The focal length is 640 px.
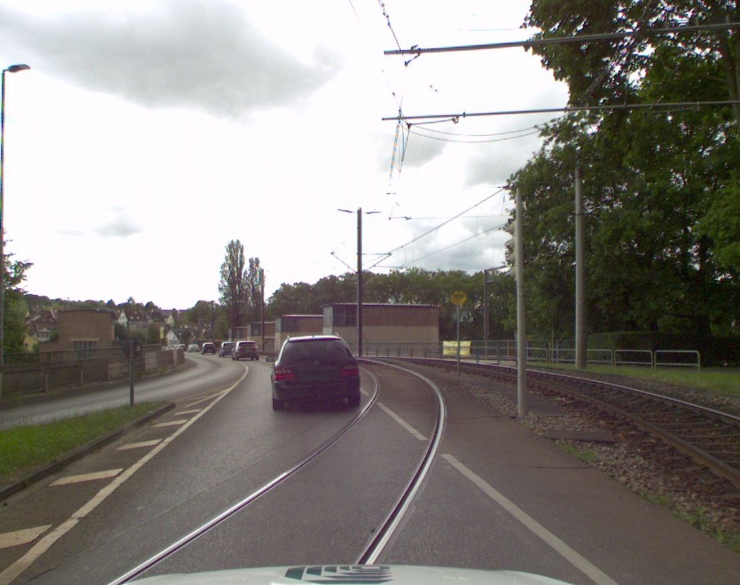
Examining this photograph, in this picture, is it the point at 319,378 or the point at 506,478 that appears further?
the point at 319,378

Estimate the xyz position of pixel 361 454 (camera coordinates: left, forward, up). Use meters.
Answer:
(0.14, 8.04, -2.04)

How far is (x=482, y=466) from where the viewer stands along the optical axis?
7025 millimetres

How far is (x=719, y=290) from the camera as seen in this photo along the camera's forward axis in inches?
1277

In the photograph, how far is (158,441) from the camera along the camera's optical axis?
981 centimetres

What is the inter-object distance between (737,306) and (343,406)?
25.8m

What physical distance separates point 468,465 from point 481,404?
611cm

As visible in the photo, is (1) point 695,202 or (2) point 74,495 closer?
(2) point 74,495

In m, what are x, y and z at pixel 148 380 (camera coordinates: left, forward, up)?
(9.22, 25.71, -3.62)

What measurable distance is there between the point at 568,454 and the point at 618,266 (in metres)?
23.2

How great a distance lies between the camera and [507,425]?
996 centimetres

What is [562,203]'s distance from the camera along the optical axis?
105ft

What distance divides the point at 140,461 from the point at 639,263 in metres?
31.1

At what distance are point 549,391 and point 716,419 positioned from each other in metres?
6.44

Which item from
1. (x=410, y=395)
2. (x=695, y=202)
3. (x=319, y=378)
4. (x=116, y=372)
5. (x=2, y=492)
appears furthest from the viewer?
(x=695, y=202)

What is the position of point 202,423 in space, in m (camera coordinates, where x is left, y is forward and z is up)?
(3.17, 11.72, -2.45)

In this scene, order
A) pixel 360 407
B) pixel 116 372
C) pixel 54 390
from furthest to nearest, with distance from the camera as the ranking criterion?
pixel 116 372 > pixel 54 390 > pixel 360 407

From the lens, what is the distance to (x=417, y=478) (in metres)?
6.57

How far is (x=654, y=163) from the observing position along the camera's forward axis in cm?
1934

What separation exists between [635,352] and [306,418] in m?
16.7

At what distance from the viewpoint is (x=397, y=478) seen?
6647 mm

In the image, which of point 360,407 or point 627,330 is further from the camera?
point 627,330

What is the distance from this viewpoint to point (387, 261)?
135 ft
